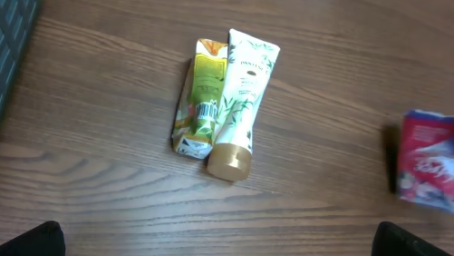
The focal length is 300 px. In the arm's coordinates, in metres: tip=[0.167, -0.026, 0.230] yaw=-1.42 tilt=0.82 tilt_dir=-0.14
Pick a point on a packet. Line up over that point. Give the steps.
Packet: at (453, 166)
Going straight down, the gripper lands at: (145, 233)
Error right in the picture: about 0.348 m
Error up in the picture: about 0.078 m
Picture right, in the arm's axes = (cos(yaw), sin(yaw)) = (cos(-1.42), sin(-1.42)) = (0.150, -0.989)
Picture up, in the arm's axes = (-sin(yaw), cos(yaw)) = (0.989, 0.150)
Move = error right * picture right + error up * picture up = 0.348 * (0.150, -0.989) + 0.078 * (0.989, 0.150) = (0.129, -0.332) m
Target = tip + move = (0.167, -0.026) + (0.129, -0.332) = (0.296, -0.358) m
Distance to move = sqrt(0.129^2 + (-0.332)^2) = 0.356 m
Lined up before moving (within 0.02 m)? 0.356 >= 0.02, so no
